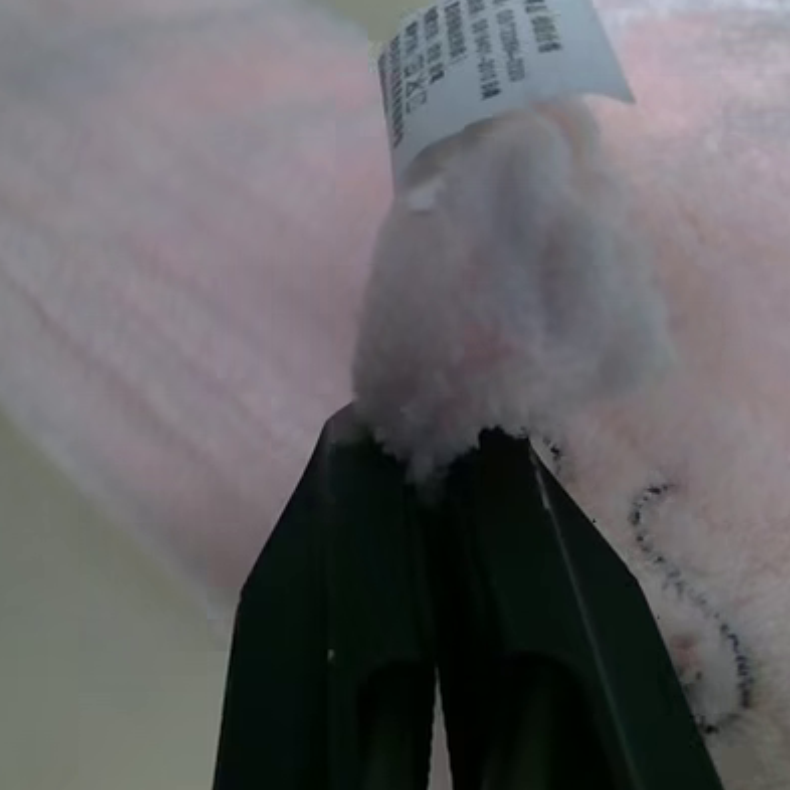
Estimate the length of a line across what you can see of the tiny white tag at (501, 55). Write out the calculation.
Physical size ≈ 2.5 cm
Opposite edges: (382, 96), (599, 23)
Apparent size = √((599 − 382)² + (96 − 23)²) = 229 px
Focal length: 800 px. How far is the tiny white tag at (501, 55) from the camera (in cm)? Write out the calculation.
Depth = focal length × physical size / apparent size = 800 × 2.5 / 229 = 8.7 cm
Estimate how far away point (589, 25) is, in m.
0.09
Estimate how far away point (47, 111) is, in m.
0.19
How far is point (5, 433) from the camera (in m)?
0.15
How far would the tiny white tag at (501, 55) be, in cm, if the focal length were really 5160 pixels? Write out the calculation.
Depth = focal length × physical size / apparent size = 5160 × 2.5 / 229 = 56.3 cm
